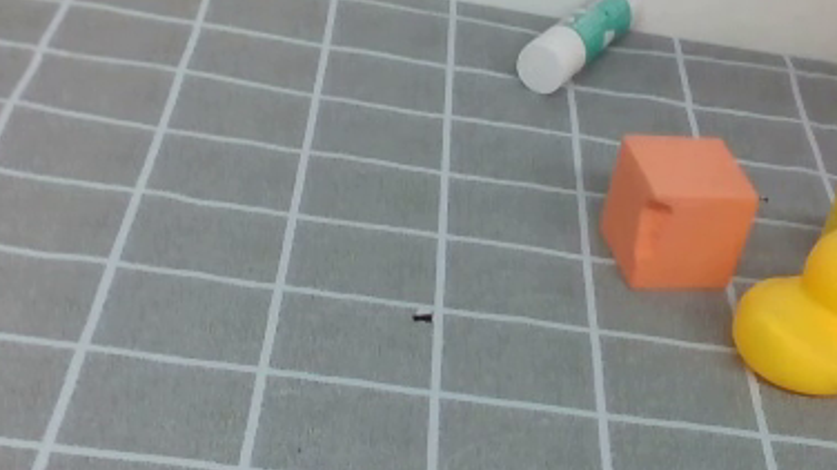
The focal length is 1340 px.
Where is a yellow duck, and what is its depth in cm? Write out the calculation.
Position in the image: (809, 333)
Endpoints: (796, 390), (834, 229)
Size in the image = √((834 - 796)² + (390 - 229)²) = 165 px
Real size ≈ 5.4 cm
Distance = focal length × real size / size in the image = 1340 × 5.4 / 165 = 43.9 cm
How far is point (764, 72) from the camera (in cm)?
59.5
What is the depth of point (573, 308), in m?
0.440
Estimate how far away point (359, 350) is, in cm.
40.4
